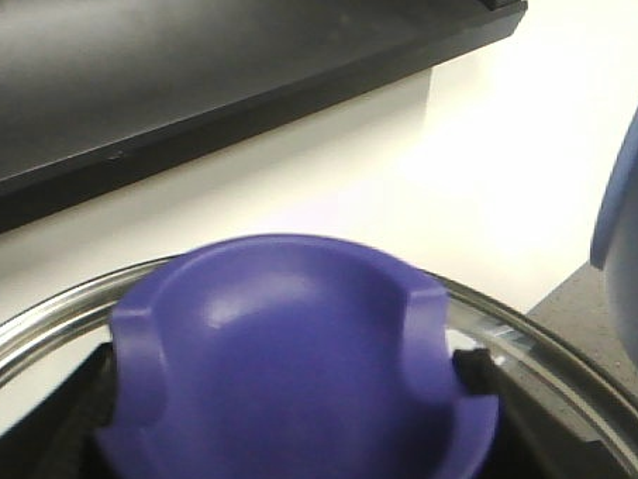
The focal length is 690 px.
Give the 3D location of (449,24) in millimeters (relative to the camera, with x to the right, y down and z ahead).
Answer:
(80, -132, 424)

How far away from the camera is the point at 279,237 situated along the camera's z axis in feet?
0.397

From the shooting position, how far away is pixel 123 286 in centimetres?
16.6

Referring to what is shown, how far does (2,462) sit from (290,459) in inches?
1.48

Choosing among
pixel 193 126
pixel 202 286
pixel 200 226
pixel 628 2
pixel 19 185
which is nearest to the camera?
pixel 202 286

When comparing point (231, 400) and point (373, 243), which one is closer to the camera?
point (231, 400)

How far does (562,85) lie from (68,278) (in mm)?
507

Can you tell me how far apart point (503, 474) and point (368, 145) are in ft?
1.352

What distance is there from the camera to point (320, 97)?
0.362 metres

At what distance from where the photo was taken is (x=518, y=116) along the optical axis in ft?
2.046

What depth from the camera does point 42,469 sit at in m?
0.076

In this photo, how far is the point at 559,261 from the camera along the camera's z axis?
2.437ft

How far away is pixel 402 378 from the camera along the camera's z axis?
0.104 metres

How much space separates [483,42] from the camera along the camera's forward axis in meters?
0.455

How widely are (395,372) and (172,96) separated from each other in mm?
228

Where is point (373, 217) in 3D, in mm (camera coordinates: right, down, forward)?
(40, -16, 512)

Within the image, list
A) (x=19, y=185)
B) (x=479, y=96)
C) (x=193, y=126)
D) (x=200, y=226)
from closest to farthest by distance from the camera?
(x=19, y=185) → (x=193, y=126) → (x=200, y=226) → (x=479, y=96)

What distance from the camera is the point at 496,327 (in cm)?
17.5

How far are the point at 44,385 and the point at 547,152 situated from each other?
509mm

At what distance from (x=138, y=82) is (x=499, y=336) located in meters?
0.196

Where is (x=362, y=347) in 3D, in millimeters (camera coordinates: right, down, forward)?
(7, 17, 109)

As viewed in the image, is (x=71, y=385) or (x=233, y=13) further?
(x=233, y=13)

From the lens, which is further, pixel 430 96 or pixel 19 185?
pixel 430 96
